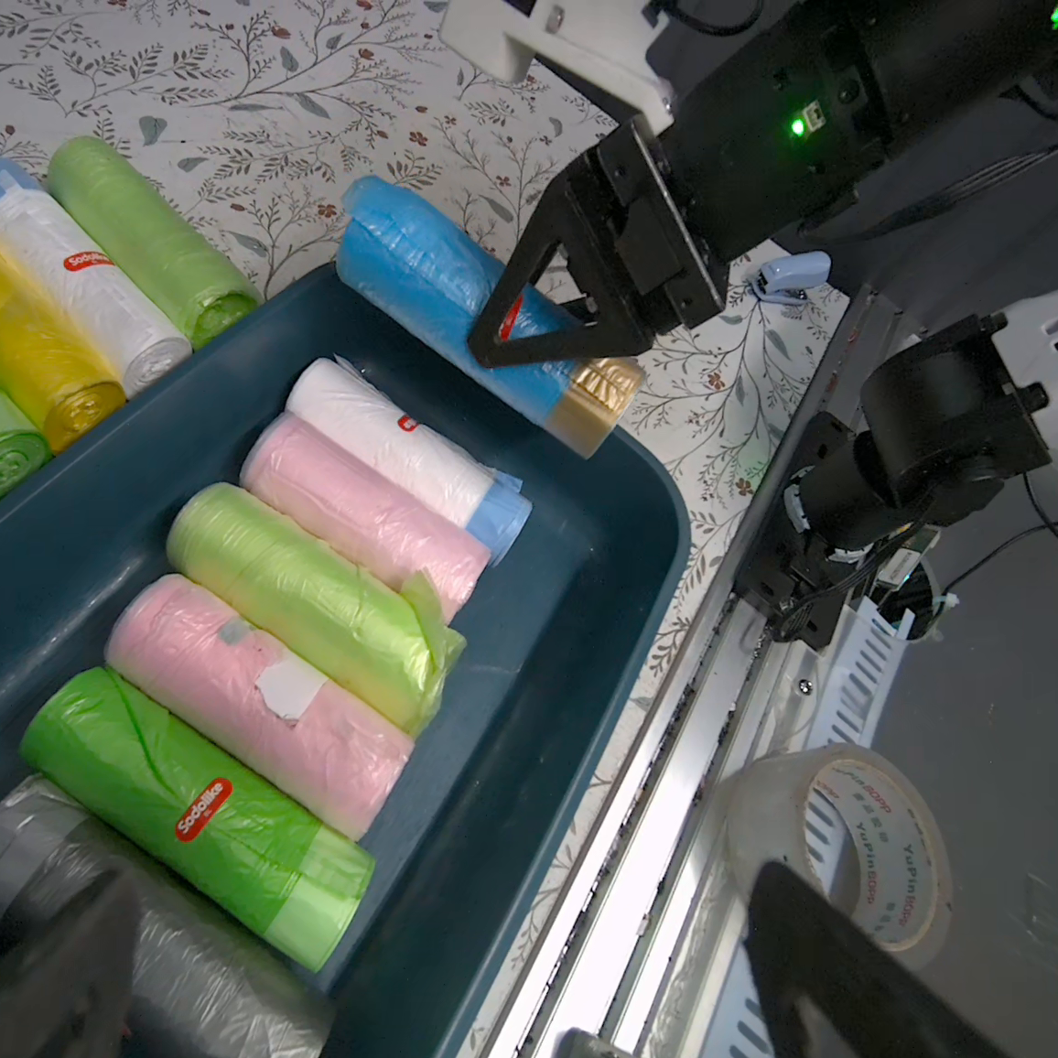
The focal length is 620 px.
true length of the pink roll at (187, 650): 0.129m.
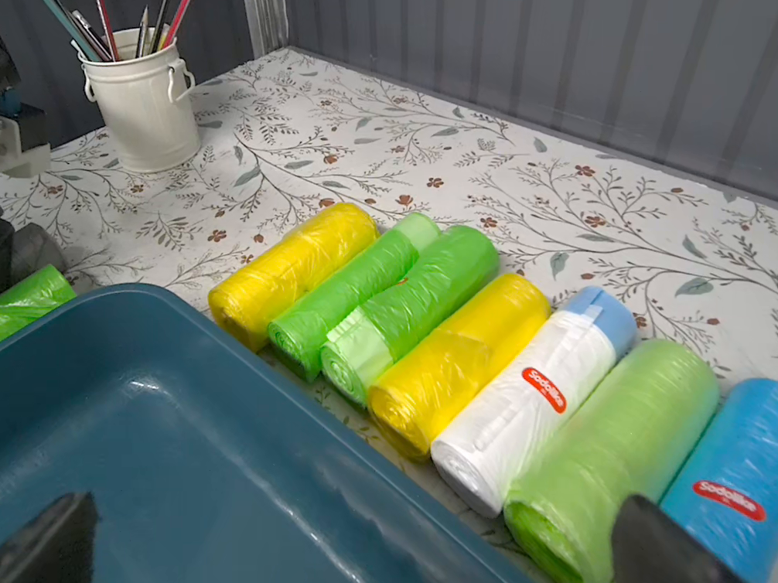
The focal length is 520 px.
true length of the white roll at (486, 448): 0.137m.
